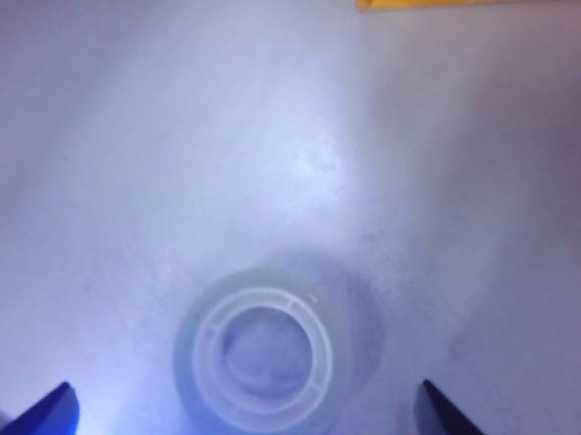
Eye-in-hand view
Camera-to-point at [145, 50] range? Report lengths in cm. Return JSON.
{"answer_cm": 15.3}
Need depth of the point at [451, 183] from the camera. Report lengths in cm. Return JSON.
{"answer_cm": 13.8}
How far from the camera would you say the point at [206, 196] is? Report lengths in cm. Return JSON.
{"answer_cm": 14.2}
Range to the point at [12, 269]? Report lengths in cm. Return JSON.
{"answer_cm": 14.2}
Estimate the real-world distance between the point at [105, 389] and the point at [12, 269]. Report lengths in cm. Return JSON.
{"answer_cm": 4.9}
What is the distance between the camera and the point at [198, 126]? Report lengths in cm. Return JSON.
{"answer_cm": 14.6}
